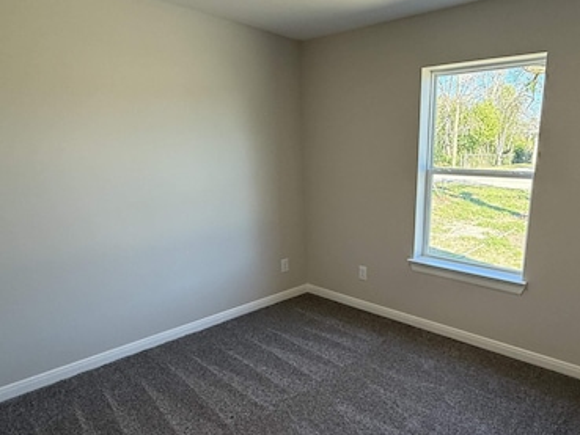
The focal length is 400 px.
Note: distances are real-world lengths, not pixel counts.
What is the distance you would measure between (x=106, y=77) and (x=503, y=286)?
2.79m

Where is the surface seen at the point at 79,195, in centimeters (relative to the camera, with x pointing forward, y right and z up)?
(269, -119, 11)

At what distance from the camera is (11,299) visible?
99.1 inches

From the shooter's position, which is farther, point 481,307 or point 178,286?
point 178,286

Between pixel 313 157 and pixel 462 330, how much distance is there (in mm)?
1950

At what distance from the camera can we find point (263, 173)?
11.6 feet

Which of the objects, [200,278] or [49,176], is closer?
[49,176]

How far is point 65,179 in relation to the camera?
8.63 ft

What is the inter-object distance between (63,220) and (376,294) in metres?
2.22

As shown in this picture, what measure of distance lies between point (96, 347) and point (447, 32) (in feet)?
10.0

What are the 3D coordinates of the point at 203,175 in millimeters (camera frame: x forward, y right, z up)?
(3183, -588, 293)

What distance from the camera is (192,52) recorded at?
3.04m

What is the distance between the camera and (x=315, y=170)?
3676 mm

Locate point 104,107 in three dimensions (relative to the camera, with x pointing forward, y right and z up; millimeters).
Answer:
(2730, -1055, 635)

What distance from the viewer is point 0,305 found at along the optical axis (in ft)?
8.17

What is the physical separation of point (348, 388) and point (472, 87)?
212 centimetres

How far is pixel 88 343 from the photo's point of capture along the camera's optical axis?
2.78 meters

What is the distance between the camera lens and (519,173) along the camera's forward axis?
7.73 feet

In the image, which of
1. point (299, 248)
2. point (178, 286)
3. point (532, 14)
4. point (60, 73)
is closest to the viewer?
point (532, 14)

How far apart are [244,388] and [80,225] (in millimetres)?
1385

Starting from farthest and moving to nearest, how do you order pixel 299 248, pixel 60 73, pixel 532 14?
pixel 299 248, pixel 60 73, pixel 532 14

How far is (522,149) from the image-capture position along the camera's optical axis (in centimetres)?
235

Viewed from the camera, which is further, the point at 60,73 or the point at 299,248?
the point at 299,248
